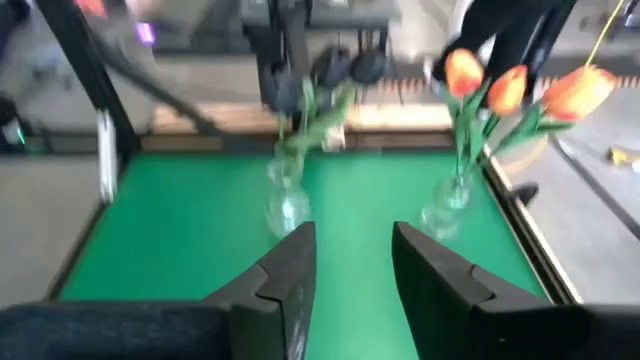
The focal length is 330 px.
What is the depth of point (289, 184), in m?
0.466
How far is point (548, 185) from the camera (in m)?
1.905
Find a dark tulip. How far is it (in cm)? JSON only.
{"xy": [367, 64], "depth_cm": 32.5}
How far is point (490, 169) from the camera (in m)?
0.661
